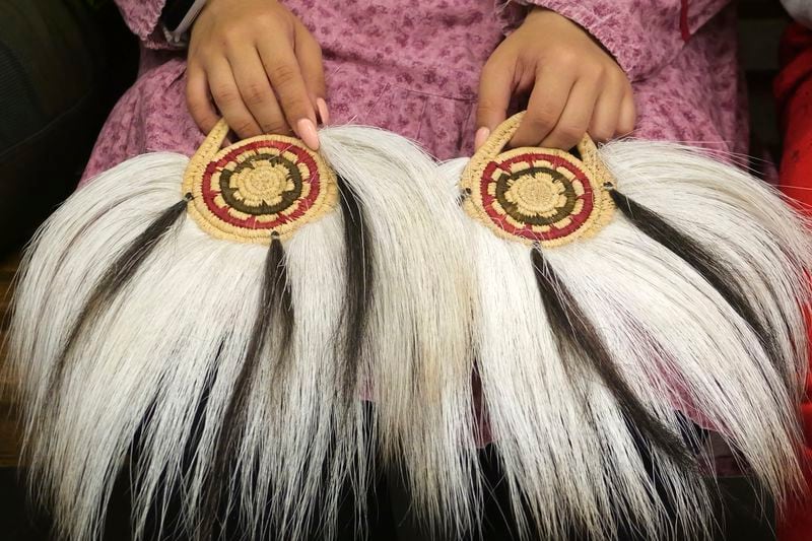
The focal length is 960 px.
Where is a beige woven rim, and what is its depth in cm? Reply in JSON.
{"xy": [241, 231], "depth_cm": 58.9}
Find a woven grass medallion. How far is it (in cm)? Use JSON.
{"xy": [258, 189], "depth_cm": 60.4}
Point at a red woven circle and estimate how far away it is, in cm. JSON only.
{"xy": [531, 163], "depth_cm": 61.6}
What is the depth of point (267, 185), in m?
0.605
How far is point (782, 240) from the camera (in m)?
0.595
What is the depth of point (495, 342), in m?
0.540
